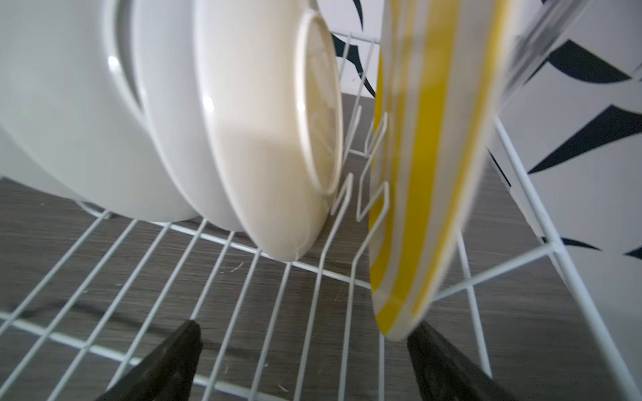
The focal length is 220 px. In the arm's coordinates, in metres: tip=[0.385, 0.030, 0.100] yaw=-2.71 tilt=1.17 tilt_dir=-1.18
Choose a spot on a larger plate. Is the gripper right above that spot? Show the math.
Larger plate: pixel (68, 119)
Going straight down, the gripper lands at: (303, 361)
Gap right in the image ≈ -0.127 m
Gap up in the image ≈ 0.075 m
Image right, in the arm's axes = (cos(yaw), sin(yaw)) = (cos(-2.71), sin(-2.71)) = (-0.908, -0.418)
Image up, in the arm's axes = (-sin(yaw), cos(yaw)) = (0.418, -0.908)
Move = gap right * image right + gap up * image up = -0.127 * (-0.908, -0.418) + 0.075 * (0.418, -0.908) = (0.147, -0.015) m
New position = tip + move = (0.385, 0.030) + (0.147, -0.015) = (0.532, 0.015) m
Distance to move = sqrt(0.147^2 + (-0.015)^2) = 0.148 m
Lined up (within 0.02 m)? 0.148 >= 0.02, so no
